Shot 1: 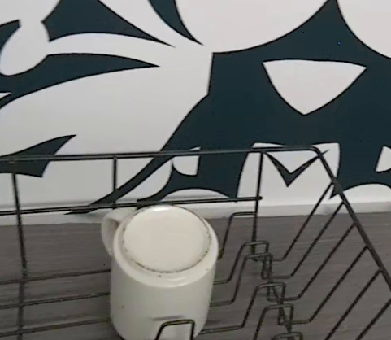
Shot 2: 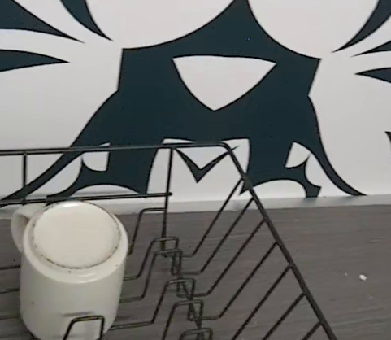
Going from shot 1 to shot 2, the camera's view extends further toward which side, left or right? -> right
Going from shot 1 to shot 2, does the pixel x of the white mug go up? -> no
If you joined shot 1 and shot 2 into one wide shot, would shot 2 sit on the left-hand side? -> no
